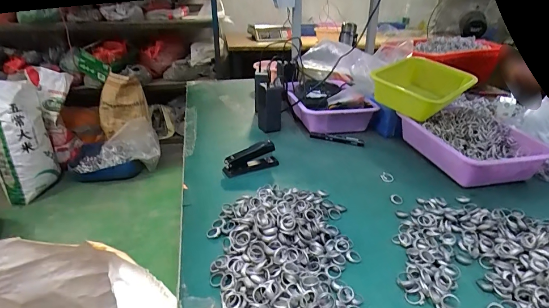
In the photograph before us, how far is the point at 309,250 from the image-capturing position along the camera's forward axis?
19.41 inches

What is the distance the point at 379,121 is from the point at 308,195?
0.432 metres

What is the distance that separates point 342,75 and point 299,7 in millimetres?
358

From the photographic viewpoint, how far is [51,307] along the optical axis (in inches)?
24.63

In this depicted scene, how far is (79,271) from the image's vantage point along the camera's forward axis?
598 mm

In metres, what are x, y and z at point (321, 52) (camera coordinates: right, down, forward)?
(0.177, -0.385, 1.273)

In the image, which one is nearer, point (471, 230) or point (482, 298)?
point (482, 298)

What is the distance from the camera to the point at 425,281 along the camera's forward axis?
18.23 inches

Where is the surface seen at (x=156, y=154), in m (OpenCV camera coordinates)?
(-0.737, 0.005, 2.098)

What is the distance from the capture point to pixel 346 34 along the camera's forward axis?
1.441m

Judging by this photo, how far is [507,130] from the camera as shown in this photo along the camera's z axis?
80.1cm

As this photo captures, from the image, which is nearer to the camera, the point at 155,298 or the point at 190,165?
the point at 155,298

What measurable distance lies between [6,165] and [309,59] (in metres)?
1.865

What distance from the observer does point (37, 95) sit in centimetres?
220.8

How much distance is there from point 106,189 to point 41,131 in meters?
0.596

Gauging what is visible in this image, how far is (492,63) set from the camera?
1.410 m

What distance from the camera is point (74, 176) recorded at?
2.160 metres

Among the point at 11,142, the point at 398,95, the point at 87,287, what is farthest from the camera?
the point at 11,142

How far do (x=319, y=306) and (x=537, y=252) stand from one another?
1.106ft

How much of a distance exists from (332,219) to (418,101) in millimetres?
410

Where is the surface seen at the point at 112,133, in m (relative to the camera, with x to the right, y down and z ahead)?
(-1.156, -0.144, 2.401)

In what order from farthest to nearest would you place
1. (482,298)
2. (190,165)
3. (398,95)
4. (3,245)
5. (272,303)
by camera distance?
(398,95) → (190,165) → (3,245) → (482,298) → (272,303)
